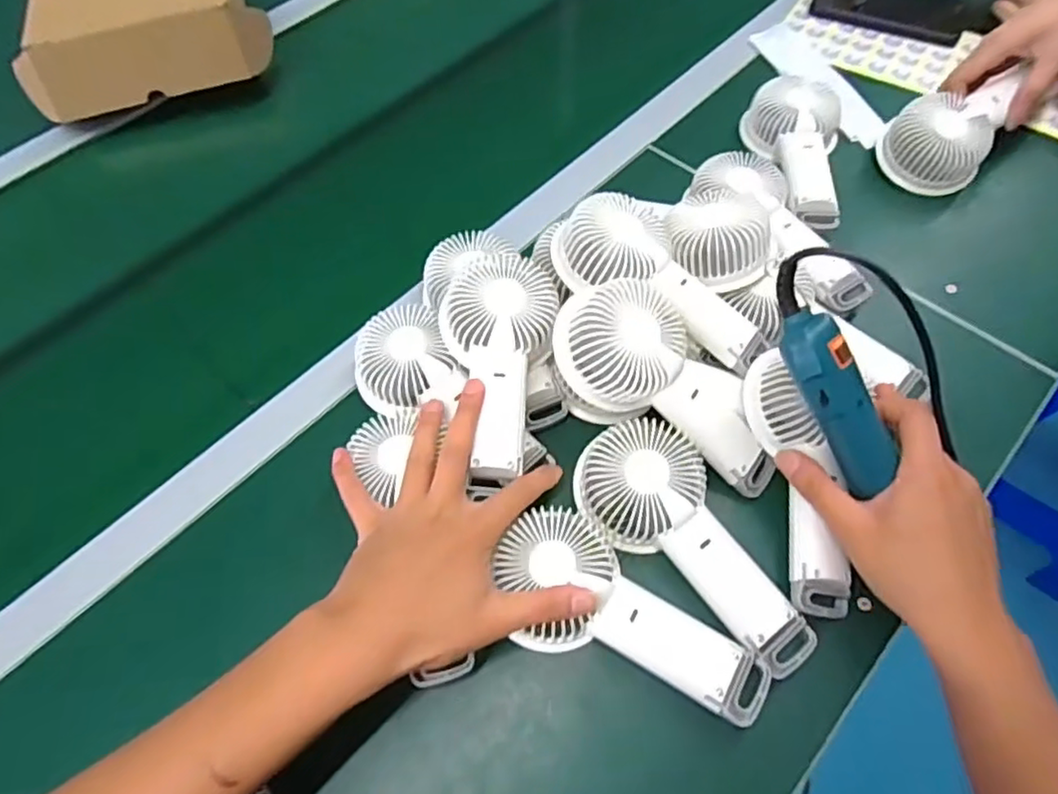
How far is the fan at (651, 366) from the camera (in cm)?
44.1
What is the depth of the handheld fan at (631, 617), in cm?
39.0
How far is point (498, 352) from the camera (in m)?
0.433
